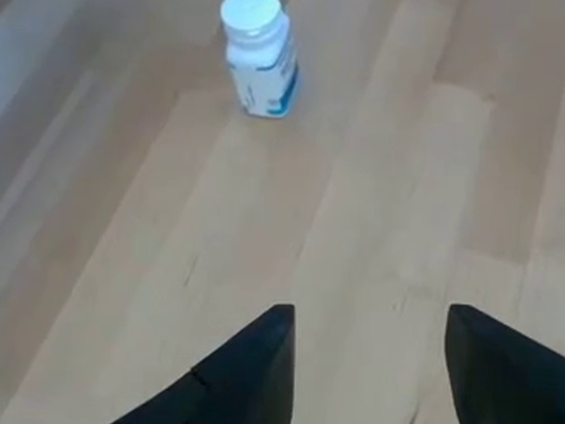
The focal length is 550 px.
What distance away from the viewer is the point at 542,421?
0.06 m

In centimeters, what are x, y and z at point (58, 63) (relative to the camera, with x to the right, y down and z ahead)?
(-19.2, -12.7, 48.8)

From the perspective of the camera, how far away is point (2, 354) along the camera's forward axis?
36.6 cm

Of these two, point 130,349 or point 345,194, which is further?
point 345,194

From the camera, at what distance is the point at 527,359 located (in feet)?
0.25

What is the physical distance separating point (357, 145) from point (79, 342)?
0.766ft

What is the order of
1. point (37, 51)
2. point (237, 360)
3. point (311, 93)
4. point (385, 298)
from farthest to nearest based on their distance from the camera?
1. point (37, 51)
2. point (311, 93)
3. point (385, 298)
4. point (237, 360)

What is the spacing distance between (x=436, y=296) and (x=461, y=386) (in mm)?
255

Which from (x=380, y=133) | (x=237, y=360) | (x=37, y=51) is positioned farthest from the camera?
(x=37, y=51)

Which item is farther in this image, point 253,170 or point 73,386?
point 253,170

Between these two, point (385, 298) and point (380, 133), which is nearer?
point (385, 298)

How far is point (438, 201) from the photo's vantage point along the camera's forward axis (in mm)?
366

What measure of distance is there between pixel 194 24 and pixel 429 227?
10.85 inches

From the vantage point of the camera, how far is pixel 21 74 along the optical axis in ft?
1.60

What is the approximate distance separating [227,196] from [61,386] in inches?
6.52

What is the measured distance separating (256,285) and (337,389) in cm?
8.6

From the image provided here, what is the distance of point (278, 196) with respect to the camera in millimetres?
390

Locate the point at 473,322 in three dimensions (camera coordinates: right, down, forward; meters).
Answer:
(0.034, 0.019, 0.093)

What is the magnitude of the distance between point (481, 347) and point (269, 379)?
0.03m

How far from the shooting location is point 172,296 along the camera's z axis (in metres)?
0.37

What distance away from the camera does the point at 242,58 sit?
0.37 m

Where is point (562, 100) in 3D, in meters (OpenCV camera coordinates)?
(0.206, -0.082, 0.389)

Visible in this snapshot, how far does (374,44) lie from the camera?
44.2 cm
